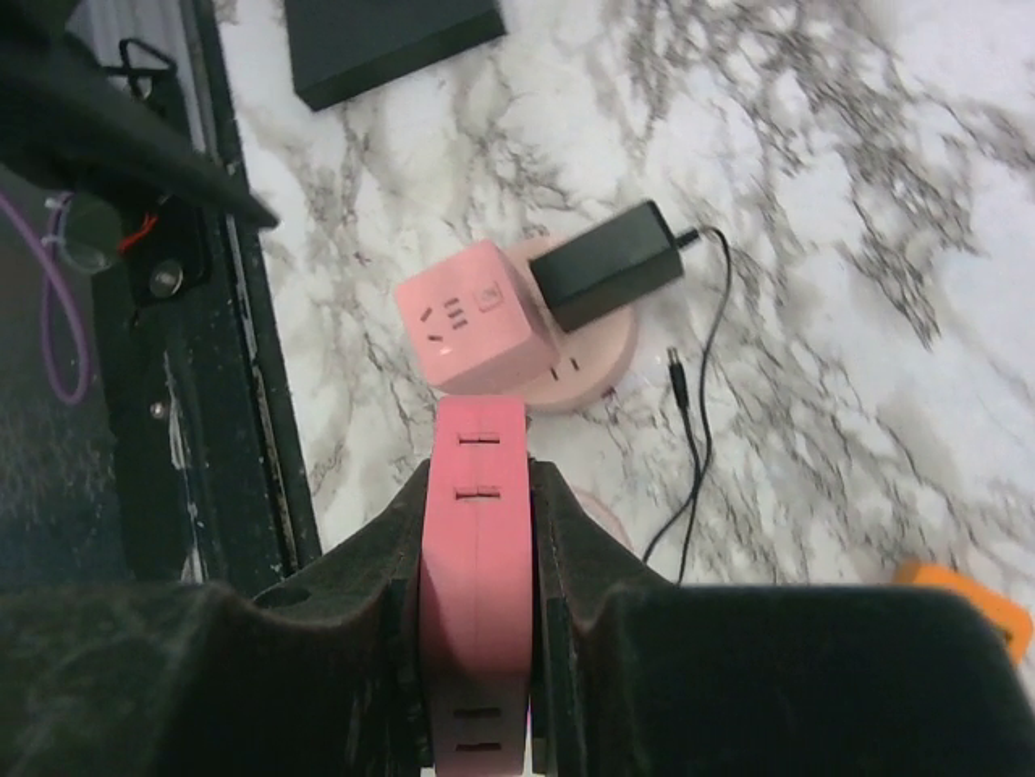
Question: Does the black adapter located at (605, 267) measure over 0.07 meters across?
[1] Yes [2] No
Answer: [2]

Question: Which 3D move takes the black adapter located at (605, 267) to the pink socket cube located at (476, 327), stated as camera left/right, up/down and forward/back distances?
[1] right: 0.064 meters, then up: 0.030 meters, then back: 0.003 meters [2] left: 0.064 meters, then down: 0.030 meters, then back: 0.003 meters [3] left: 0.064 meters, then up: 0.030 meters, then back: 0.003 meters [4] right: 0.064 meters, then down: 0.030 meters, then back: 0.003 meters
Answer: [2]

